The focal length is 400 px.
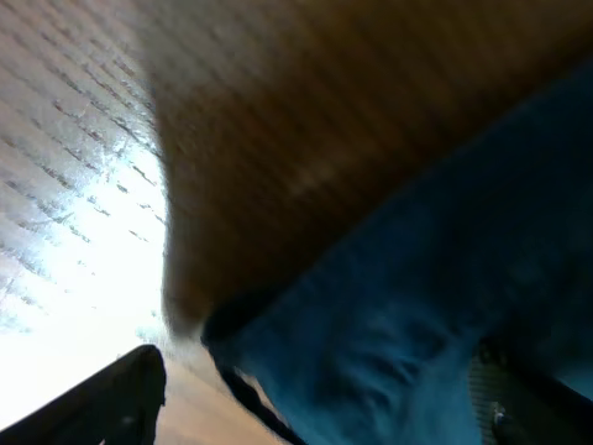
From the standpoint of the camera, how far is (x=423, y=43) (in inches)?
2.73

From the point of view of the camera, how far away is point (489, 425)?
84mm

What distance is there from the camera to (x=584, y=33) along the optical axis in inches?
2.67

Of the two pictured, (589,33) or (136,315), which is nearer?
(589,33)

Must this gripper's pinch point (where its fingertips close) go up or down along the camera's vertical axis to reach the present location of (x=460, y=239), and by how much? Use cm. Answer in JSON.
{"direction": "up", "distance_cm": 3.0}

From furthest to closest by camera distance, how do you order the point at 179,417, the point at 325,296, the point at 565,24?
the point at 179,417 → the point at 325,296 → the point at 565,24

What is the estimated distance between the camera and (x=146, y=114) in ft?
0.251

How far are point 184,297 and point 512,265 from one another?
0.076 meters

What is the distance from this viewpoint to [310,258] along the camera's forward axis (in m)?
0.093

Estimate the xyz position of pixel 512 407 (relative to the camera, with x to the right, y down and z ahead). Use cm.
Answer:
(4.2, 3.6, 7.5)

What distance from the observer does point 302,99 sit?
0.245ft

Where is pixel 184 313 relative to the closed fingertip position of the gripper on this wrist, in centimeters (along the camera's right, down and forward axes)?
(-3.2, -1.1, 0.6)

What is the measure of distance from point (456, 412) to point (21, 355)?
0.380 feet

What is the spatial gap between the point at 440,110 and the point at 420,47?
0.041 ft

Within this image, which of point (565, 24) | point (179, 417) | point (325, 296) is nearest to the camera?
point (565, 24)

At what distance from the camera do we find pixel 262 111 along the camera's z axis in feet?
0.249

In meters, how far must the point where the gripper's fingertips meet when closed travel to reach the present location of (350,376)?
0.010

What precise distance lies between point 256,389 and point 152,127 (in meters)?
0.071

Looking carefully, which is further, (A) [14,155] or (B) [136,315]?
(B) [136,315]

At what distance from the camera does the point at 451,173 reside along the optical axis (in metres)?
0.080

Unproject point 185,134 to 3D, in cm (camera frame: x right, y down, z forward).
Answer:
(-2.1, -1.7, 7.8)

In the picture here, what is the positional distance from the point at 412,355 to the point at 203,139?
6.8 centimetres

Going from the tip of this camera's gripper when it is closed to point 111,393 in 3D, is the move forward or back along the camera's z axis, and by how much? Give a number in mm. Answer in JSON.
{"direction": "back", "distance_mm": 21}

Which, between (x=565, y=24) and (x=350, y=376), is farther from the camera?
(x=350, y=376)

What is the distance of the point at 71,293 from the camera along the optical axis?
9.8 centimetres

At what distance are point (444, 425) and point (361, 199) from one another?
0.068 meters

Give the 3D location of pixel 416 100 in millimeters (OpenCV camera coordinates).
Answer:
(23, -23, 74)
